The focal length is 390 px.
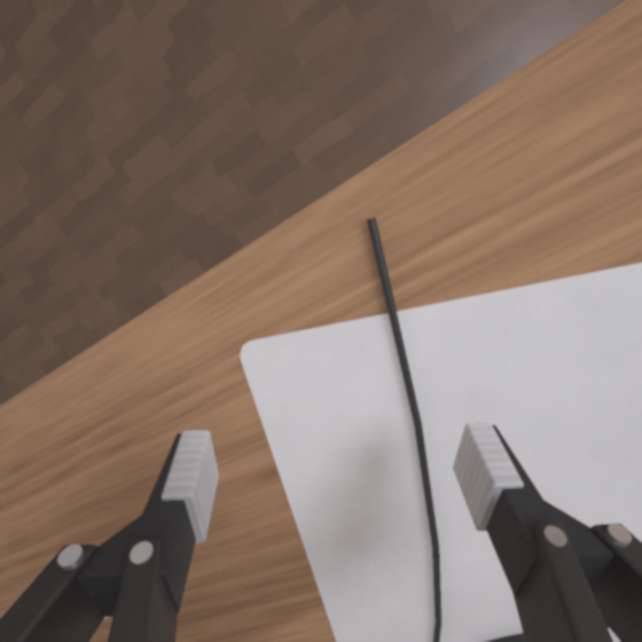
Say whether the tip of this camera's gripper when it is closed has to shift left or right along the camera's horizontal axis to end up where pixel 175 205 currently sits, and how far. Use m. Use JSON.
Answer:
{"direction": "left", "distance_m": 0.340}

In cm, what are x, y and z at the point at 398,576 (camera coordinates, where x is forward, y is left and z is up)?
(20.0, -3.9, -12.9)

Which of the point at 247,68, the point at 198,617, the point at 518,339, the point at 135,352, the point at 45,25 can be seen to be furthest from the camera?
the point at 45,25

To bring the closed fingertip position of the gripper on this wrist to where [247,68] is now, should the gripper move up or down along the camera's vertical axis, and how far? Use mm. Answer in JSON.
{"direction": "up", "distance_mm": 547}

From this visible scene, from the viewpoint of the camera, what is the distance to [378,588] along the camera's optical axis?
0.673 ft

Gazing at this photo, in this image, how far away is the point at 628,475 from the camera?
0.520 feet

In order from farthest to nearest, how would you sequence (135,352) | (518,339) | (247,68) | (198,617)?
1. (247,68)
2. (198,617)
3. (135,352)
4. (518,339)

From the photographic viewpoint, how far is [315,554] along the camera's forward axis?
208mm

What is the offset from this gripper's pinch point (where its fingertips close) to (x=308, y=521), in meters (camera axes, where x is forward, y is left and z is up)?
(0.078, 0.012, -0.062)

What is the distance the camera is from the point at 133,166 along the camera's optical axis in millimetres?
903

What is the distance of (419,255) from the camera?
15.1 cm

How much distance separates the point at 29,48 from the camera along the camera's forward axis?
2.868ft

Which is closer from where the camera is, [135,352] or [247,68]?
[135,352]

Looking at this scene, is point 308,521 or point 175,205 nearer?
point 308,521

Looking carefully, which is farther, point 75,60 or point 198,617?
point 75,60

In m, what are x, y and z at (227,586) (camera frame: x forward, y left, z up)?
(0.231, 0.055, -0.156)

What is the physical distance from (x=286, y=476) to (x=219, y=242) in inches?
31.16

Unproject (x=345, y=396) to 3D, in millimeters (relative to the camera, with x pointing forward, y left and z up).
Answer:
(176, -11, -34)

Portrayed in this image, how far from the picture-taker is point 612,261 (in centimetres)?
13.8

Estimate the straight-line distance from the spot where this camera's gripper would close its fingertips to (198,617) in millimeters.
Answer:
205

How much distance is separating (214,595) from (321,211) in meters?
0.232

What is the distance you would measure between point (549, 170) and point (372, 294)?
75mm

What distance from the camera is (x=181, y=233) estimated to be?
92.6 cm

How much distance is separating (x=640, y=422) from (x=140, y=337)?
217 millimetres

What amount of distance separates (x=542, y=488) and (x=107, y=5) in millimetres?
1105

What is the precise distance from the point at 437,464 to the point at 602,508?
68mm

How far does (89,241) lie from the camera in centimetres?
98.7
